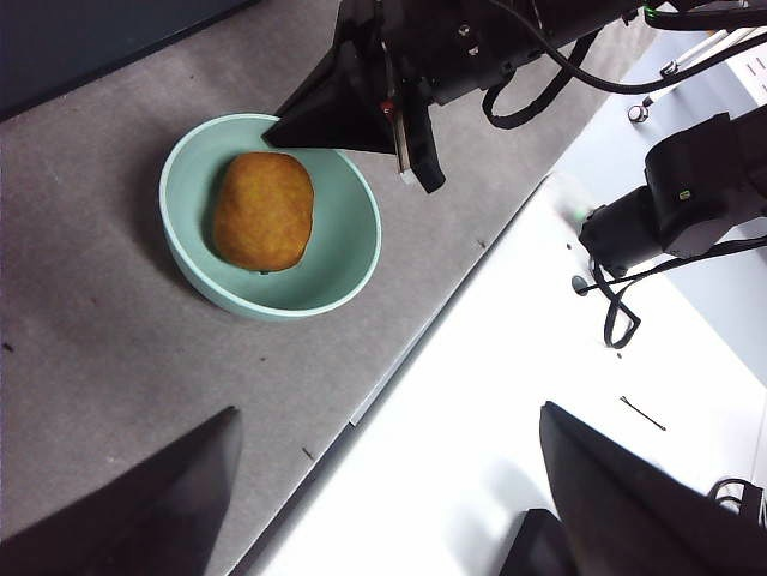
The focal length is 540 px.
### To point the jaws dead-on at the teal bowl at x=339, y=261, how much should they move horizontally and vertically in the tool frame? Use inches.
You'd move 1.3 inches left and 1.1 inches down.

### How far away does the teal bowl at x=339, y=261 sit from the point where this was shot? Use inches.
The camera is 13.0 inches from the teal bowl.

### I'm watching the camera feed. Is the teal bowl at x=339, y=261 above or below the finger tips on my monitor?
The teal bowl at x=339, y=261 appears above the finger tips in the picture.

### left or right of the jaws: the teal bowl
left

